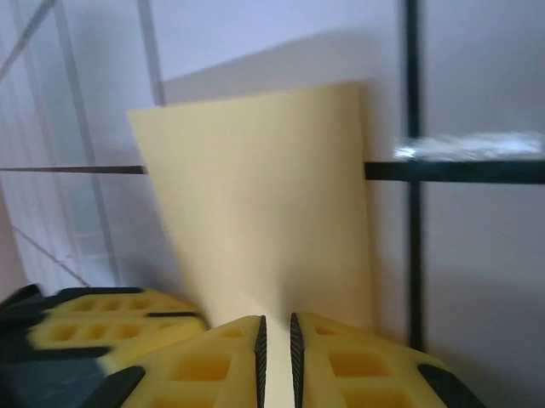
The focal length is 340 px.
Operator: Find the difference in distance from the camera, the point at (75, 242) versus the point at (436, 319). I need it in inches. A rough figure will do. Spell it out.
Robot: eight inches
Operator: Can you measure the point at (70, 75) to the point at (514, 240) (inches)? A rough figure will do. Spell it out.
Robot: nine inches
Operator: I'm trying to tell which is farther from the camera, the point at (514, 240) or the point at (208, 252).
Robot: the point at (208, 252)
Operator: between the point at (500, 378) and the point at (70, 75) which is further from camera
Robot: the point at (70, 75)
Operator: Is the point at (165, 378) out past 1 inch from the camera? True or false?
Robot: true
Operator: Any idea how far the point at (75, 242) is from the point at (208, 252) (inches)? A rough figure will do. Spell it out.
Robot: eight inches
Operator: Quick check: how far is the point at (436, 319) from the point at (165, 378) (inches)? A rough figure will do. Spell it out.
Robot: two inches
